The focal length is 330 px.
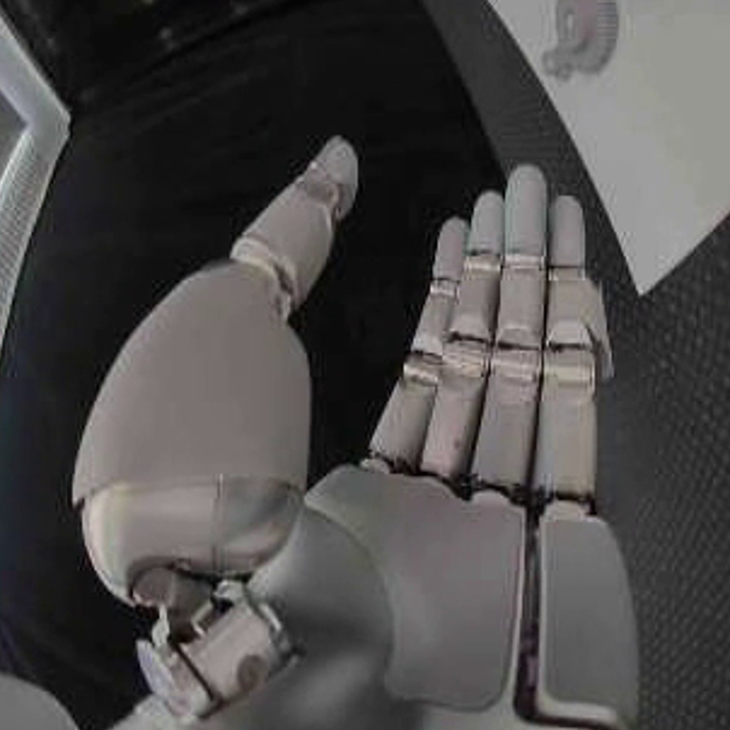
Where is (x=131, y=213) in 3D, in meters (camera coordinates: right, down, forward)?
(-0.866, -0.411, 0.960)

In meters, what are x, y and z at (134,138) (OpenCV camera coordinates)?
(-1.048, -0.768, 1.086)

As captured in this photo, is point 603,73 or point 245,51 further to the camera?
point 245,51

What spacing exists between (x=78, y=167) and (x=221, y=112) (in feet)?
3.084

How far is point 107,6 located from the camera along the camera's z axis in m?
0.854

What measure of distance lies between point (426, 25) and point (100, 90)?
6.194 ft

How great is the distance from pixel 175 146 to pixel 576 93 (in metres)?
1.320

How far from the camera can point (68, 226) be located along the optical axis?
1.037 m

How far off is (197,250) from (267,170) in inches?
11.47

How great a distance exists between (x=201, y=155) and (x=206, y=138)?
71 millimetres

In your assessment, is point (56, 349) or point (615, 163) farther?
point (56, 349)

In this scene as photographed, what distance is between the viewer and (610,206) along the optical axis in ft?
0.650

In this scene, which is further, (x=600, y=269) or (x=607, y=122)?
(x=600, y=269)

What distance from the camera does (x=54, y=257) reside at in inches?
39.82

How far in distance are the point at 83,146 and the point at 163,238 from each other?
3.565 feet

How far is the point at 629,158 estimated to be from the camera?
162mm

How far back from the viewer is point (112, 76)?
1194mm

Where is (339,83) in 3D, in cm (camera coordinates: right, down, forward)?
(-8.3, -76.3, 93.5)

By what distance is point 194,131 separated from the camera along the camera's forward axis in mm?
1007

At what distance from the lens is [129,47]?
1.083m

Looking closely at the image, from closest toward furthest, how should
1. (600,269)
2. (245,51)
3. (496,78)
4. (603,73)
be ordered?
(603,73)
(600,269)
(496,78)
(245,51)

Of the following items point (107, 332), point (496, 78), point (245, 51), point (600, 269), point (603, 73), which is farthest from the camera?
point (245, 51)

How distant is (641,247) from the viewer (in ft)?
0.579
